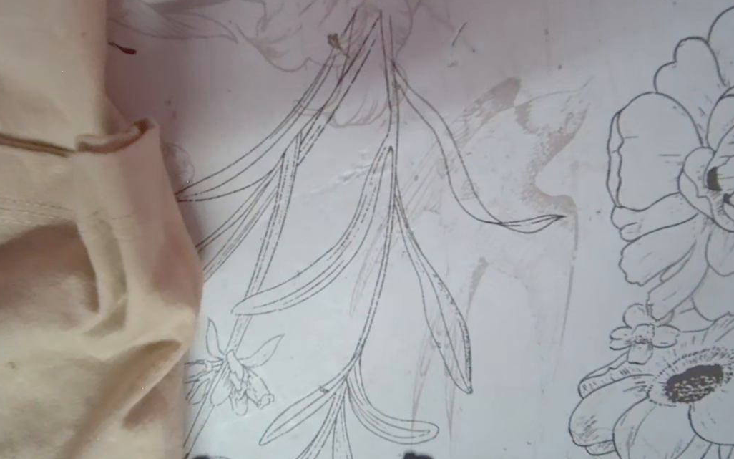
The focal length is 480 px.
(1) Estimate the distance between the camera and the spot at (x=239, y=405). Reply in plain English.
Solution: From where the picture was taken, the spot at (x=239, y=405) is about 7.2 inches away.
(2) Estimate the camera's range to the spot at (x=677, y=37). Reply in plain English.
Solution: The camera is separated from the spot at (x=677, y=37) by 6.7 inches.
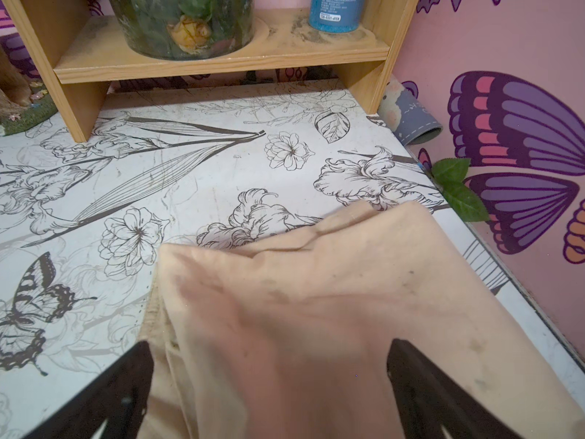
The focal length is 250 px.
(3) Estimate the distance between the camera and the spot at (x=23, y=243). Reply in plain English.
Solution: From where the picture was taken, the spot at (x=23, y=243) is about 7.2 inches away.
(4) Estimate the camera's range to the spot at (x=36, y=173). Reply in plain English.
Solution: The camera is separated from the spot at (x=36, y=173) by 9.0 inches.
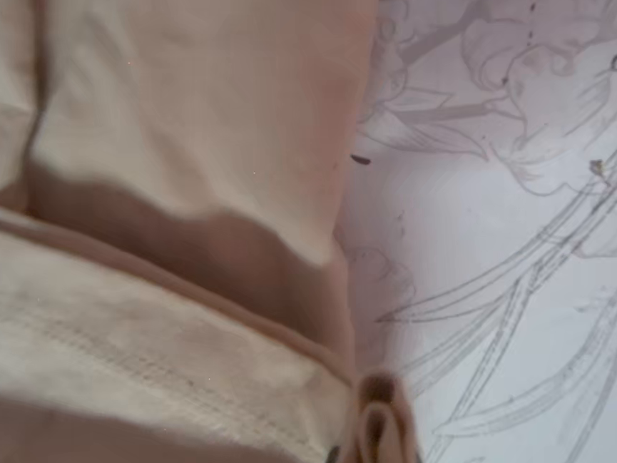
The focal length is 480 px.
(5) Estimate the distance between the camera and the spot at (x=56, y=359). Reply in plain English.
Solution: From where the picture was taken, the spot at (x=56, y=359) is about 4.6 inches away.
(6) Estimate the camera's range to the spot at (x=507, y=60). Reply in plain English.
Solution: The camera is separated from the spot at (x=507, y=60) by 4.7 inches.
